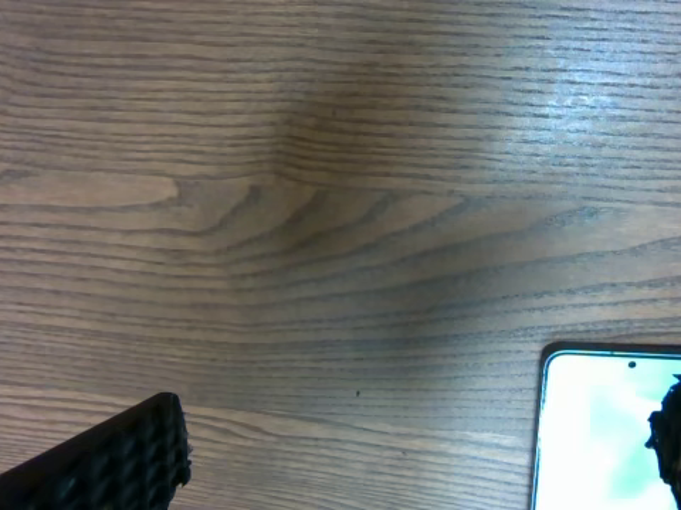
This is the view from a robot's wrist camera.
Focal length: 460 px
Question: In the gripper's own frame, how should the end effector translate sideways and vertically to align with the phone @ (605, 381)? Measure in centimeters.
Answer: Move 9.1 cm right and 7.3 cm down.

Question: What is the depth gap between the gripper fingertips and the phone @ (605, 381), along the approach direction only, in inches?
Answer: Still 3.7 in.

